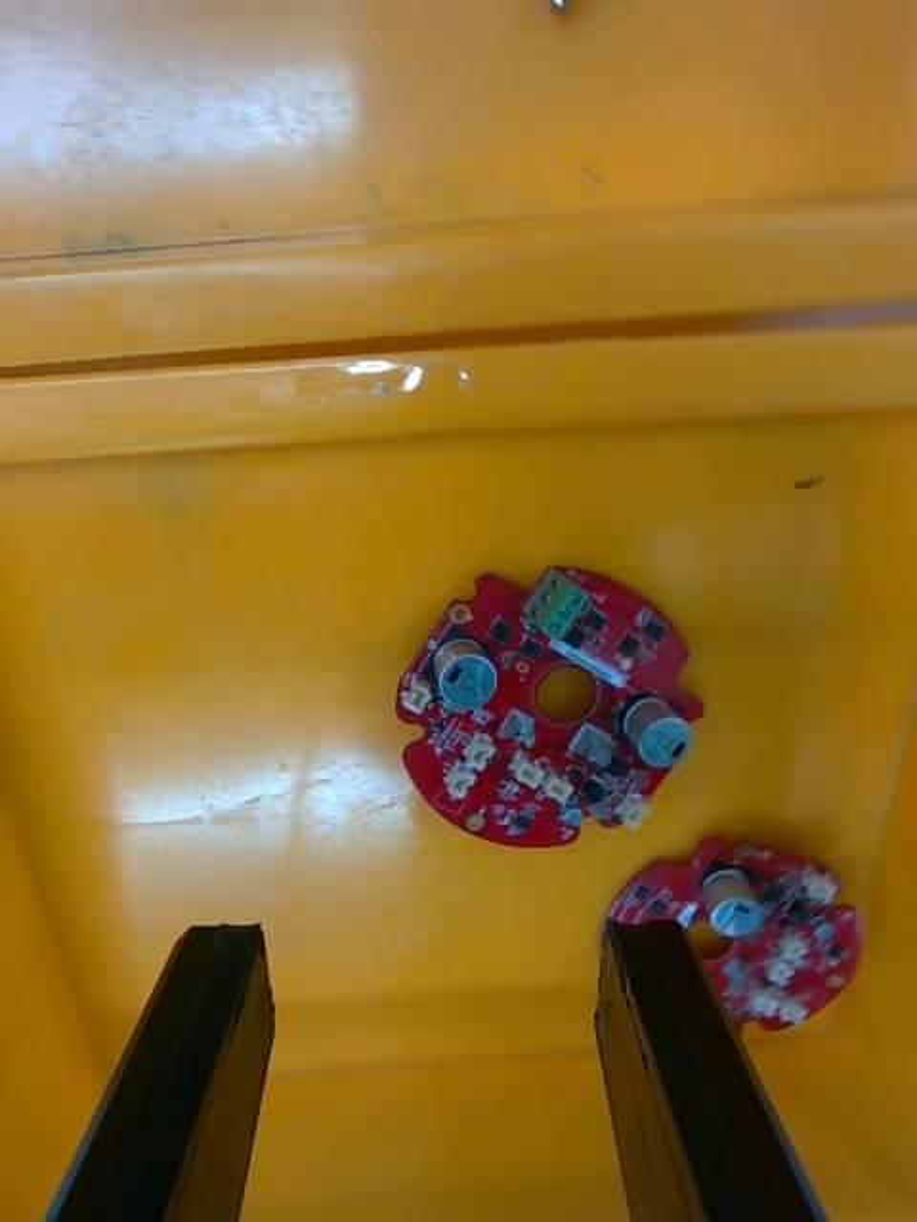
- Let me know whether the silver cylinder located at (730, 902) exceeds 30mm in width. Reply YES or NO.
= NO
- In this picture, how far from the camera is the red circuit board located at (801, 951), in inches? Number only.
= 10.4
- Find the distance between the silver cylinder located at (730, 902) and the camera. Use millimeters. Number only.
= 246
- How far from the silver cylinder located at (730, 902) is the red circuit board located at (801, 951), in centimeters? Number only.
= 4.5
